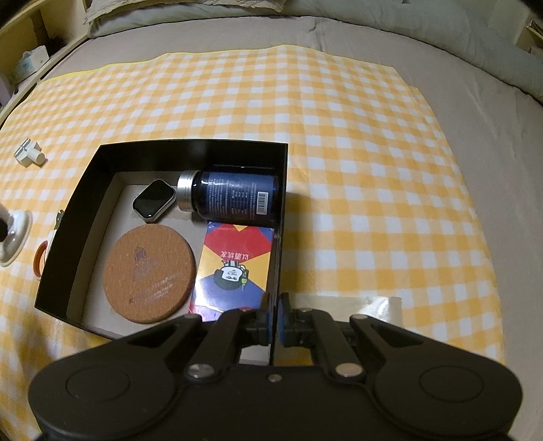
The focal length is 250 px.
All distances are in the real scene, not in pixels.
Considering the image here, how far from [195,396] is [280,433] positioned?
2.2 centimetres

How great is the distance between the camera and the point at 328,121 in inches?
11.88

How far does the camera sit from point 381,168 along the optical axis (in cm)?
27.4

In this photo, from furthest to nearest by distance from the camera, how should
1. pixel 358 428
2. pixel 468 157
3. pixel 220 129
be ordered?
pixel 468 157
pixel 220 129
pixel 358 428

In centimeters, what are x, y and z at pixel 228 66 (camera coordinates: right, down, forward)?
(-8.3, -29.4, 36.9)

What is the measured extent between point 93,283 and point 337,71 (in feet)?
1.570

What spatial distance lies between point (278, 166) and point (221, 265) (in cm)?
9.3

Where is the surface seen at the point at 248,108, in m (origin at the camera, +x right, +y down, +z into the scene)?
(-0.037, -0.169, 0.310)

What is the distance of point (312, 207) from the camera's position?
0.795 ft

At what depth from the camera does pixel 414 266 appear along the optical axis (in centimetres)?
22.1

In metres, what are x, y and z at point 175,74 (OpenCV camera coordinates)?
(-0.180, -0.287, 0.363)

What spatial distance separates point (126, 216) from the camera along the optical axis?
220mm

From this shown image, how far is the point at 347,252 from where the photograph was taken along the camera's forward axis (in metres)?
0.224

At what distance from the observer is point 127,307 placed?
174 millimetres

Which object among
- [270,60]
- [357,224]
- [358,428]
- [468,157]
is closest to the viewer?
[358,428]

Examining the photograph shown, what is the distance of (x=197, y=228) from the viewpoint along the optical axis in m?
0.218

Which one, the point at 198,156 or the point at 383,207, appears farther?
the point at 383,207

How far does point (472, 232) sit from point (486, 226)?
1.90 inches

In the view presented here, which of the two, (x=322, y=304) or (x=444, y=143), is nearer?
(x=322, y=304)

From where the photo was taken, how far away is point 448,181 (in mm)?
282

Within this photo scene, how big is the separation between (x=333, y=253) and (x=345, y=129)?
0.174 m

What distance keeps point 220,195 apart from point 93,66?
0.618 meters

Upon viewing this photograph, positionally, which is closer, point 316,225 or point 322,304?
point 322,304
